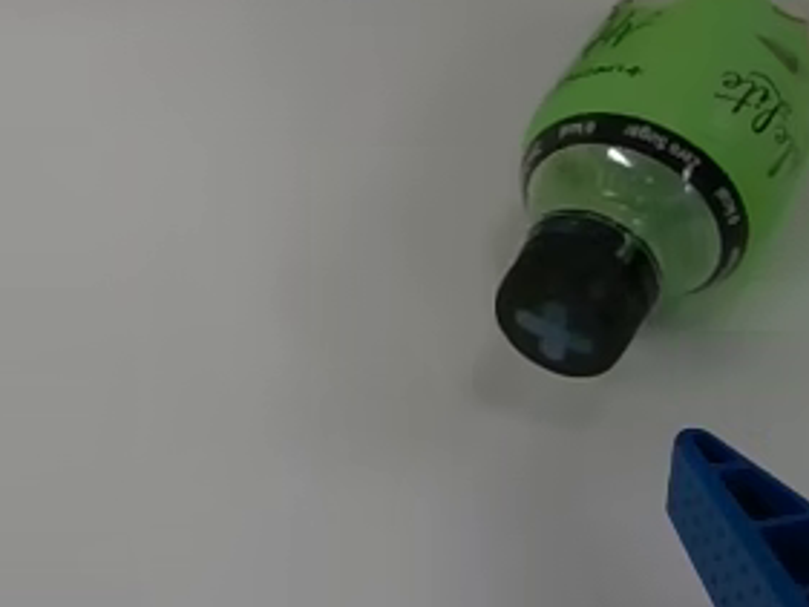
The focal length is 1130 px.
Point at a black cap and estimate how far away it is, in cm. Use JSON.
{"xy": [574, 291], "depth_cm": 23.9}
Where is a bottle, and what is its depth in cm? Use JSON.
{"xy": [695, 119], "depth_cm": 25.3}
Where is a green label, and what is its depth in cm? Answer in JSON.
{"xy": [732, 53], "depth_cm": 26.6}
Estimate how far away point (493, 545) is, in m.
0.238
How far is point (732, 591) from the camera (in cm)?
12.0
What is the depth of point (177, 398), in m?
0.297
